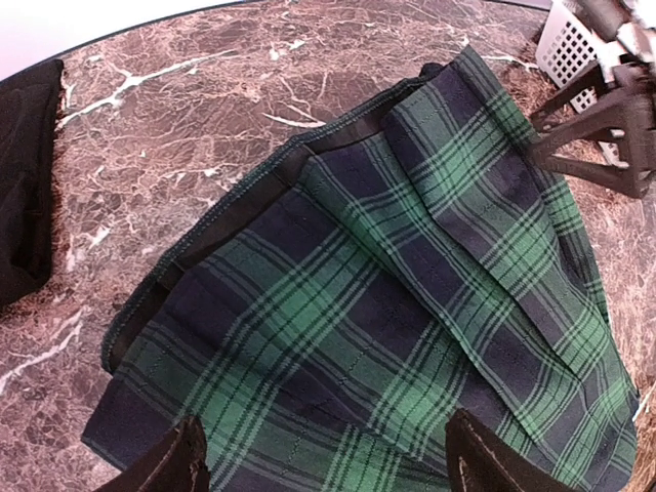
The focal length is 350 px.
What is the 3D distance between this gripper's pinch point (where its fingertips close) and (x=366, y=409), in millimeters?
86

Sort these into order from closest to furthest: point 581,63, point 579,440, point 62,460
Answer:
point 62,460
point 579,440
point 581,63

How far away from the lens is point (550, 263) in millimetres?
216

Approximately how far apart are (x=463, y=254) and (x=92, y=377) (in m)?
0.262

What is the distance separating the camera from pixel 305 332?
181 millimetres

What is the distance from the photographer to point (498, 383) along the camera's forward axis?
0.188 metres

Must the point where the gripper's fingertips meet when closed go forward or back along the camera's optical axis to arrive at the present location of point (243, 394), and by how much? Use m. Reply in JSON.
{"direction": "forward", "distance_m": 0.075}

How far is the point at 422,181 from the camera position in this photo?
22.4cm

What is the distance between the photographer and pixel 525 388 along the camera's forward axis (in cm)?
19.0

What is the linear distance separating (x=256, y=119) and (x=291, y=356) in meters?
0.189

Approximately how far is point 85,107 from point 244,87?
14.8cm

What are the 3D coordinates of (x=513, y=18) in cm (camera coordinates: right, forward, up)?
(30.6, 41.5, 36.0)

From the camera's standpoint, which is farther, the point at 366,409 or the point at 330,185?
the point at 330,185

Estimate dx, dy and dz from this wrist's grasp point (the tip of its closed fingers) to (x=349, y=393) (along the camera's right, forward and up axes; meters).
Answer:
(0.013, 0.080, -0.022)

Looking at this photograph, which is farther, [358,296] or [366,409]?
[358,296]

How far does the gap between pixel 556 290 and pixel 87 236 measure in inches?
13.41

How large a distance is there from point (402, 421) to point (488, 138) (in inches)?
7.85

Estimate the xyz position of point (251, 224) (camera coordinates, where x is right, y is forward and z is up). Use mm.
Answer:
(-40, 205, 13)

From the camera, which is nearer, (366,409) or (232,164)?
(366,409)

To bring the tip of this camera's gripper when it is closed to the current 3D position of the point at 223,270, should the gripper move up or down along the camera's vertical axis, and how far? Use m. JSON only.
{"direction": "up", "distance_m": 0.042}

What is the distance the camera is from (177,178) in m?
0.243

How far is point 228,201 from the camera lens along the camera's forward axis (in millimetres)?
209

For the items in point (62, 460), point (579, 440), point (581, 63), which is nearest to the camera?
point (62, 460)

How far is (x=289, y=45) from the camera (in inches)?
11.97

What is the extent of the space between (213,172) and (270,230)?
0.265 feet

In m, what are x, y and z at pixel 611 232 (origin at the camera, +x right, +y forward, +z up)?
(0.338, 0.309, 0.018)

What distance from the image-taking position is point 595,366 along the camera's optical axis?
200 mm
